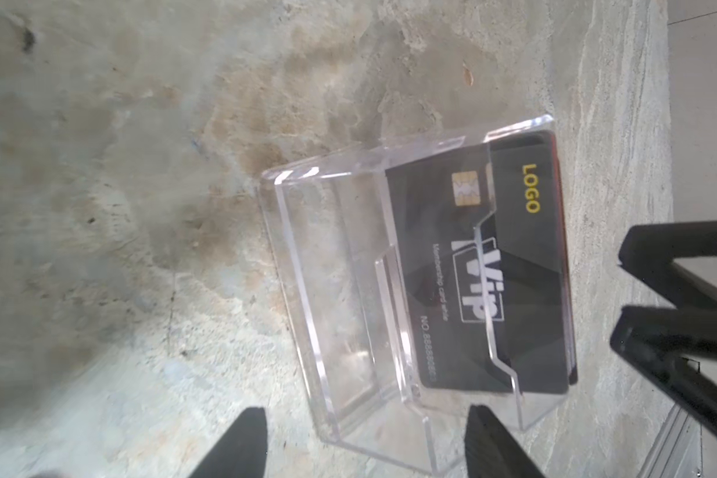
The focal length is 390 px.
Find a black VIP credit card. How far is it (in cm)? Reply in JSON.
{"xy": [488, 186], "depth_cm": 13.5}
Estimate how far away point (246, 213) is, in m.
0.133
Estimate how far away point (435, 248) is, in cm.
14.5
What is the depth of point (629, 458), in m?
0.388
